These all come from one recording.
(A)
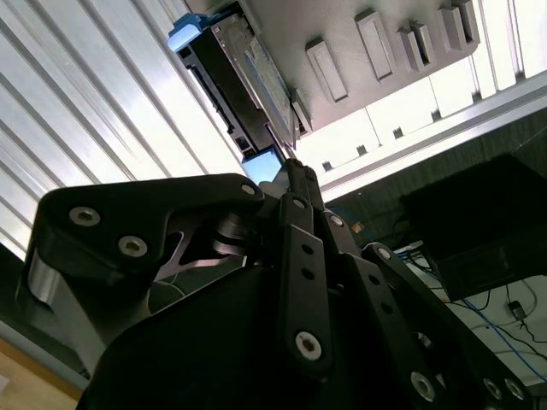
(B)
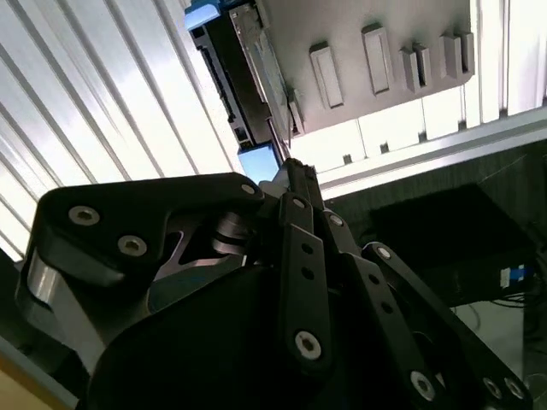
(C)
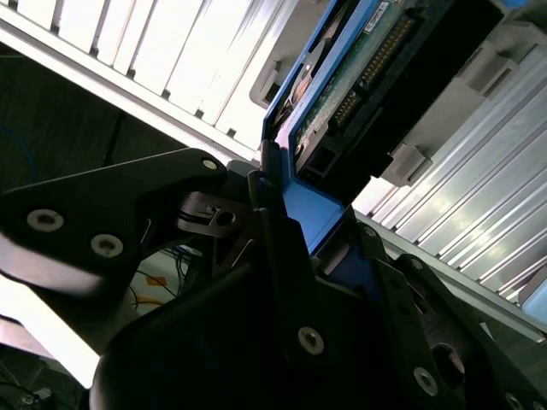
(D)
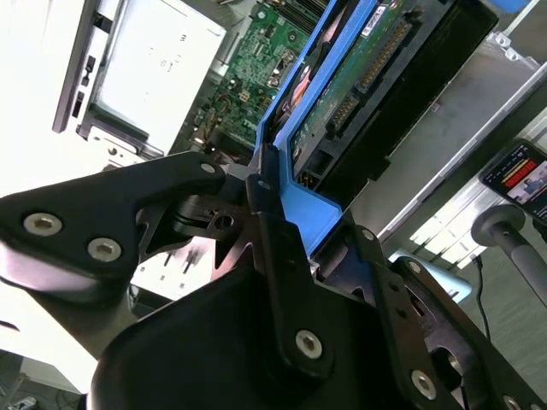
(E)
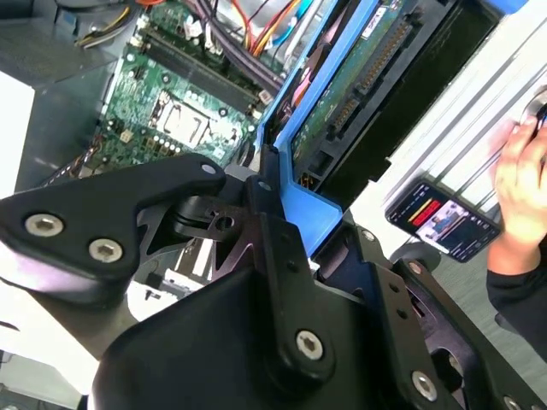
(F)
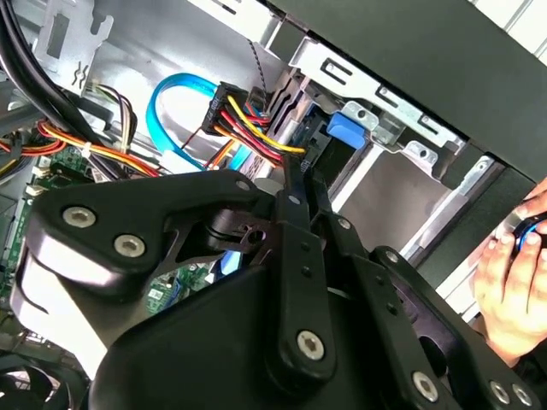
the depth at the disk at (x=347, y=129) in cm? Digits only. 14.2
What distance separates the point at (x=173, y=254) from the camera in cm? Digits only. 9.9
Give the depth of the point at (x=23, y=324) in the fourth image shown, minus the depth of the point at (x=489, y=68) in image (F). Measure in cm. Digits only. -5.4
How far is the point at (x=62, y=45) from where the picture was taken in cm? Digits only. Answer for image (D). 26.7
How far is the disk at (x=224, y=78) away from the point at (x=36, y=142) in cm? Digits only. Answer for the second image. 29.6
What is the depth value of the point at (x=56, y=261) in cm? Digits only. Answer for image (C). 6.3
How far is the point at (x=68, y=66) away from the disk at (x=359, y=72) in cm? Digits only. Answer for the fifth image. 31.1
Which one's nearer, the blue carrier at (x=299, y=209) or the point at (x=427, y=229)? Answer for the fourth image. blue carrier at (x=299, y=209)
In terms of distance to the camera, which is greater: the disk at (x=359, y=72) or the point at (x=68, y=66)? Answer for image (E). point at (x=68, y=66)
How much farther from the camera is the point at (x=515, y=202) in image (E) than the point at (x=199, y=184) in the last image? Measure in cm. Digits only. 32.4
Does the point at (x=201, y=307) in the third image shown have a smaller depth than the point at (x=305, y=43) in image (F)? yes
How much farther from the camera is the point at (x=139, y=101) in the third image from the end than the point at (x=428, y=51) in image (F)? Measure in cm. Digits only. 18.3
